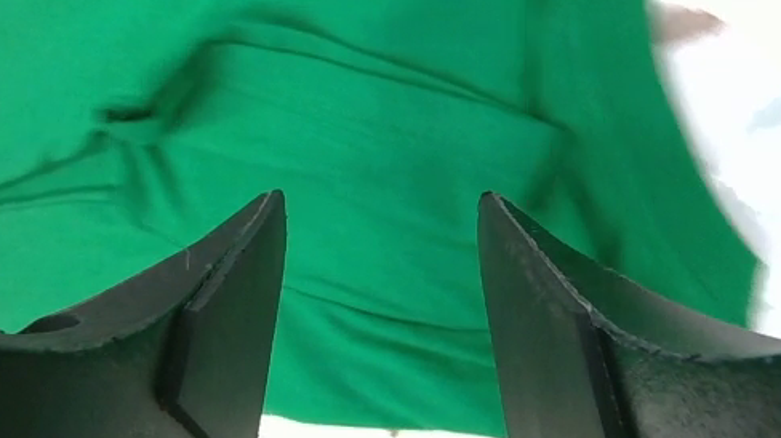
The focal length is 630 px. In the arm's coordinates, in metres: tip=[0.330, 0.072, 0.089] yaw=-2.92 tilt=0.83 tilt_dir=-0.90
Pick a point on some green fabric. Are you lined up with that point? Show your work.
Green fabric: pixel (370, 10)
Going straight down, the gripper lands at: (472, 158)
Offset right in the picture ≈ -0.035 m
Offset up in the picture ≈ 0.050 m
Picture right, in the arm's axes = (cos(yaw), sin(yaw)) = (cos(-2.92), sin(-2.92)) = (-0.976, -0.220)
Picture up, in the arm's axes = (-sin(yaw), cos(yaw)) = (0.220, -0.976)
Move = offset right · picture right + offset up · picture up = -0.035 · (-0.976, -0.220) + 0.050 · (0.220, -0.976) = (0.045, -0.041) m
New position = tip + move = (0.330, 0.072) + (0.045, -0.041) = (0.375, 0.031) m
Distance to move = √(0.045² + (-0.041)²) = 0.061 m
Lined up (within 0.02 m)? 0.061 ≥ 0.02, so no
